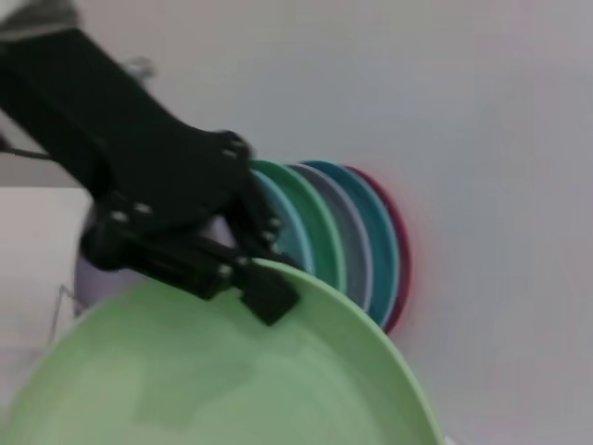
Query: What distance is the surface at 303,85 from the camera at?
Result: 0.579m or so.
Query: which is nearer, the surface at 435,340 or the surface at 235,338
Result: Closer: the surface at 235,338
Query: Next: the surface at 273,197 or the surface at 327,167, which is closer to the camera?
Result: The surface at 273,197 is closest.
